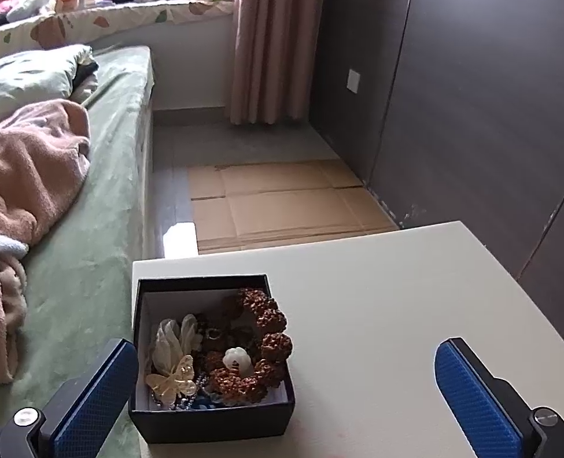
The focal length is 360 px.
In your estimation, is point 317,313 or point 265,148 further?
point 265,148

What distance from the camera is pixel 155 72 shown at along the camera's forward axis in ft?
4.952

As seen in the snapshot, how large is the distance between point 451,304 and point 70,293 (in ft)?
1.302

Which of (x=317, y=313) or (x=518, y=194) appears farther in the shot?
(x=518, y=194)

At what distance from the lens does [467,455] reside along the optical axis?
21.4 cm

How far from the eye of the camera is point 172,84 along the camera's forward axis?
157.5 centimetres

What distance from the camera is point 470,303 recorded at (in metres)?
0.349

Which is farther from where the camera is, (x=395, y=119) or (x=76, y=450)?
(x=395, y=119)

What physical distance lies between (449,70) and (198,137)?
3.803 feet

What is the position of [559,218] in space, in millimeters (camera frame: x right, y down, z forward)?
(591, -27, 590)

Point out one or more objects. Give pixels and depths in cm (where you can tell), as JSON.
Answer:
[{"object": "white table", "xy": [398, 327], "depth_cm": 32.3}, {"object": "cream flower ornament", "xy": [175, 338], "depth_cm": 24.5}, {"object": "small black jewelry box", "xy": [213, 413], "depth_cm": 18.6}, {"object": "green bed", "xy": [97, 240], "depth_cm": 37.5}, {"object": "small white ornament", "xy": [237, 359], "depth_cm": 23.7}, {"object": "brown beaded bracelet", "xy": [262, 344]}]

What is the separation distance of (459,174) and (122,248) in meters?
0.860

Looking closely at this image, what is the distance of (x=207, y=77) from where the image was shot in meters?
1.610

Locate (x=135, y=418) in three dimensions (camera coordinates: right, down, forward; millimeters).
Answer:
(-89, 113, 179)

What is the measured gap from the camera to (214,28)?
1462 millimetres

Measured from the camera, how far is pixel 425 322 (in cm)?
32.7

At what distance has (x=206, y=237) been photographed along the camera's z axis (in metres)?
1.076

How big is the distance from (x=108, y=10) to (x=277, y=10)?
77.3 cm
